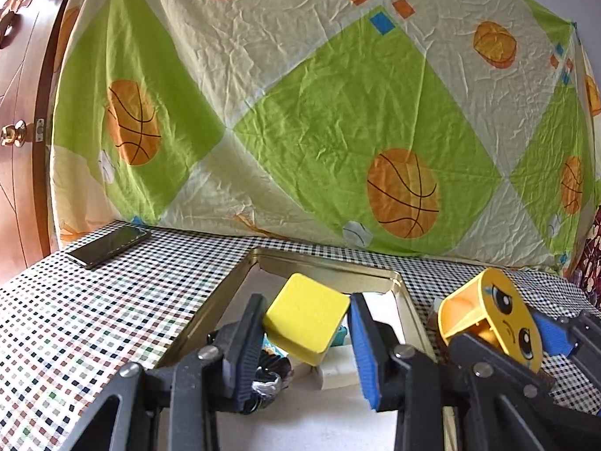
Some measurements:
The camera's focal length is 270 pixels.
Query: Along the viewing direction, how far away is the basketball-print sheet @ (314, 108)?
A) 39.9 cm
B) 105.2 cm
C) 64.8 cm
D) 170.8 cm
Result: A) 39.9 cm
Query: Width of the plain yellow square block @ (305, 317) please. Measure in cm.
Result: 2.9 cm
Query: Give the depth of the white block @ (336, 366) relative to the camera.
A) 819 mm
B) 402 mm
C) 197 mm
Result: C) 197 mm
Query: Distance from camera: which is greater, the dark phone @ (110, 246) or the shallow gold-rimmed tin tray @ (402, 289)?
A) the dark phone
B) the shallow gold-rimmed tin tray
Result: A) the dark phone
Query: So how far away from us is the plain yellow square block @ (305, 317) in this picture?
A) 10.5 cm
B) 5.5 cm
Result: A) 10.5 cm
